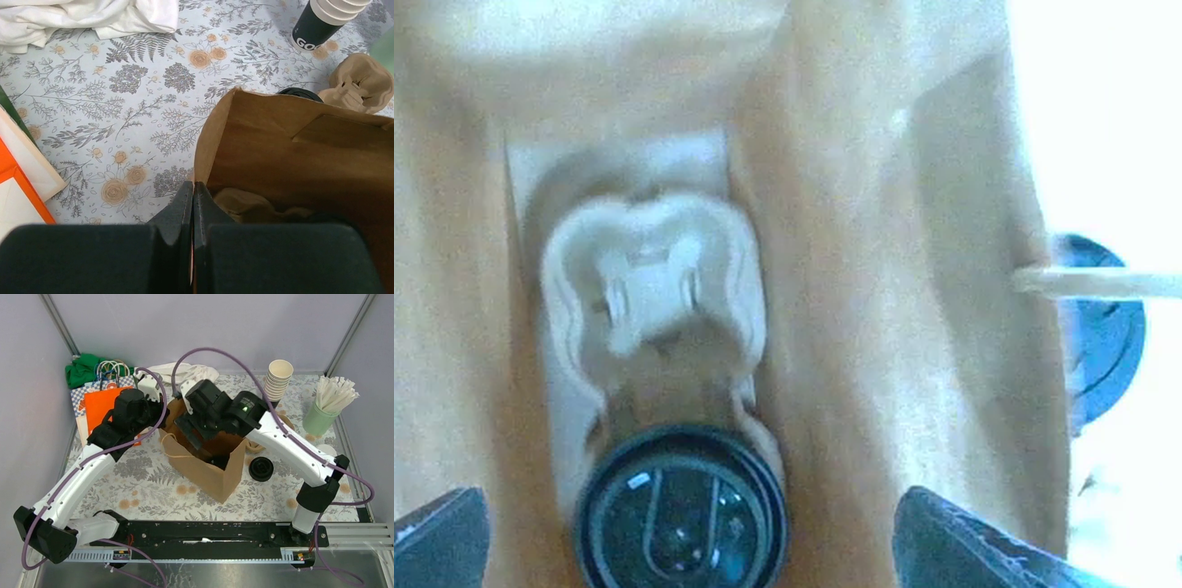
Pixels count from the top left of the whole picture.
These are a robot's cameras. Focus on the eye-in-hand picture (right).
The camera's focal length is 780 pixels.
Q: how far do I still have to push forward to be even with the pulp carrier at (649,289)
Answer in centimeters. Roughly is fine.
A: The pulp carrier at (649,289) lies ahead of the gripper tips, along the gripper axis, by 19 cm.
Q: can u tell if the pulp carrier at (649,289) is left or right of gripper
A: The pulp carrier at (649,289) lies to the gripper's left.
